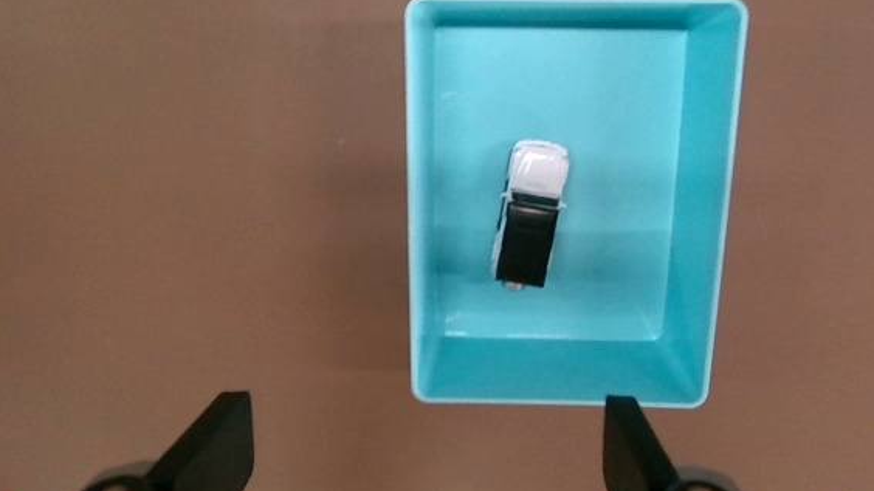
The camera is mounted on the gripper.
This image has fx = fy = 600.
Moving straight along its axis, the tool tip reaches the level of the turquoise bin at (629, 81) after 15 inches.
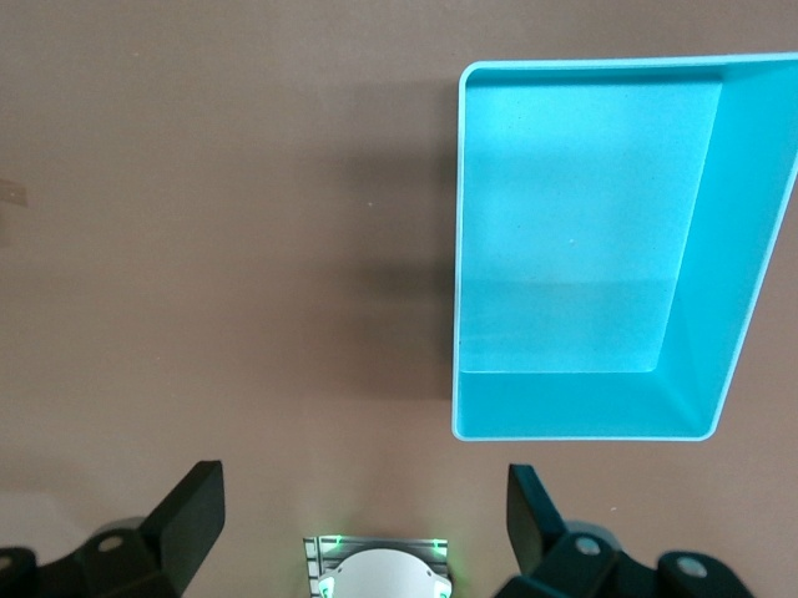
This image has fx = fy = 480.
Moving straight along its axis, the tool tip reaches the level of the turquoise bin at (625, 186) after 12 inches.
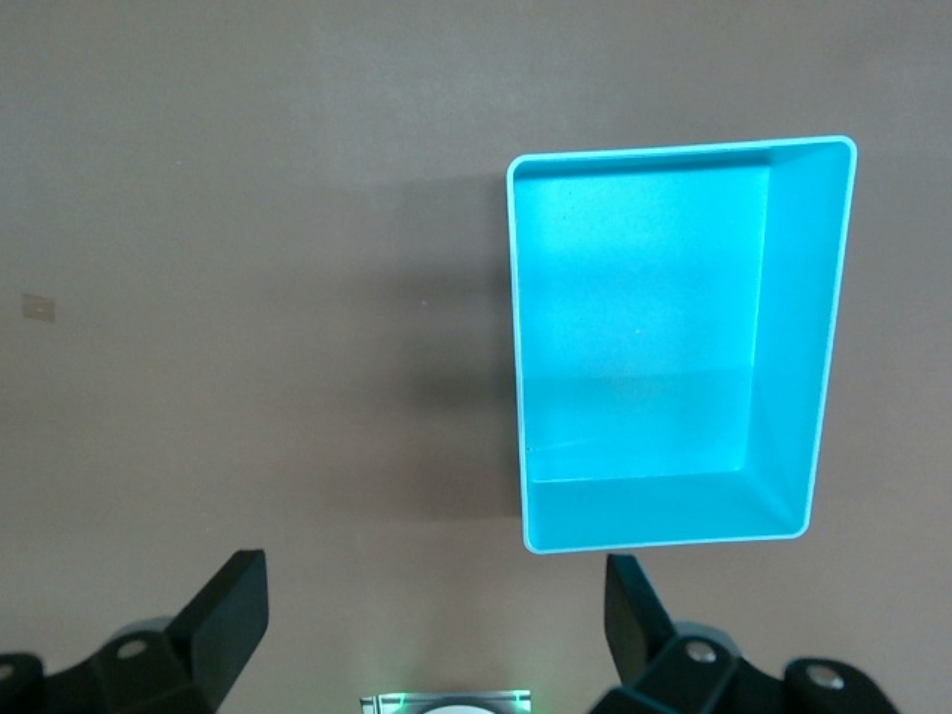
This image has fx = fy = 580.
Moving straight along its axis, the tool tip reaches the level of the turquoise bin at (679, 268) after 14 inches.
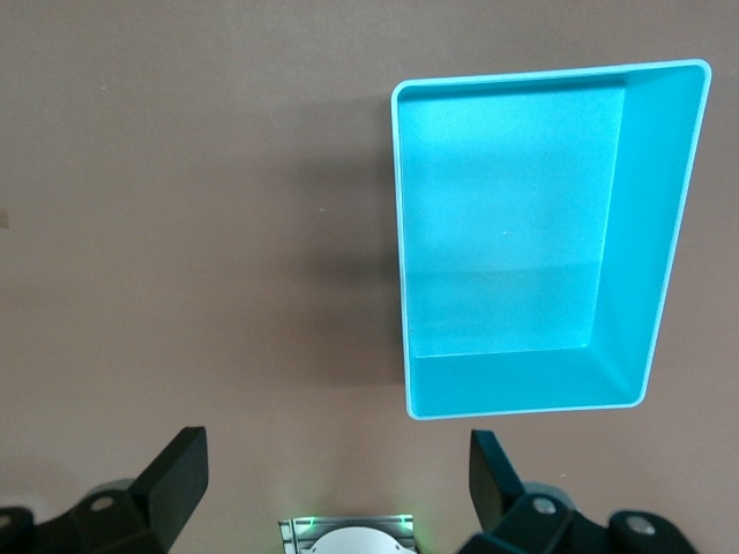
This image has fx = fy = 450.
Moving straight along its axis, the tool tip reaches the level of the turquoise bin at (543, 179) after 12 inches.
